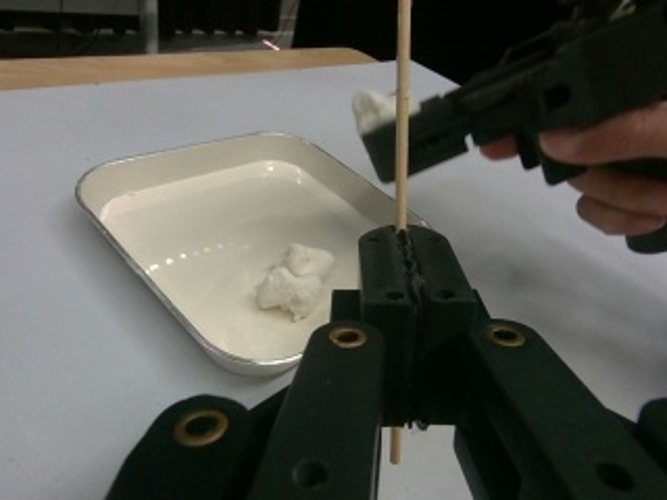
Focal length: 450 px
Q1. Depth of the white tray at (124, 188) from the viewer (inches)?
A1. The white tray at (124, 188) sits about 10 in away.

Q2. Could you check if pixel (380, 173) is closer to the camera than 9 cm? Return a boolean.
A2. false

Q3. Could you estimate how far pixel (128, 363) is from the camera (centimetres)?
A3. 18 cm from the camera.

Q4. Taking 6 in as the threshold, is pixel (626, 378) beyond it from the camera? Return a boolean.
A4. true

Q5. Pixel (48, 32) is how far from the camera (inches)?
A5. I'd estimate 72 in.

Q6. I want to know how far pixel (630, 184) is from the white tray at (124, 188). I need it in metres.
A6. roughly 0.25 m

